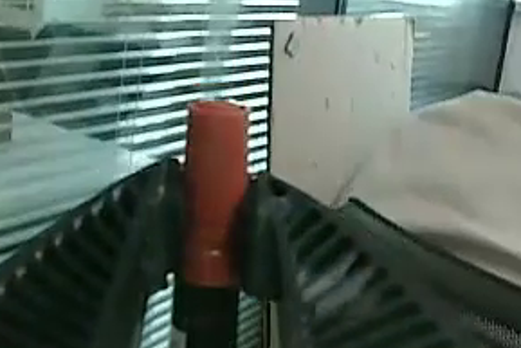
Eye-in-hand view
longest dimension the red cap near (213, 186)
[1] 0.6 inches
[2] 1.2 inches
[2]
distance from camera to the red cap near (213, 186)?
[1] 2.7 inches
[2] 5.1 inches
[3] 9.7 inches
[2]
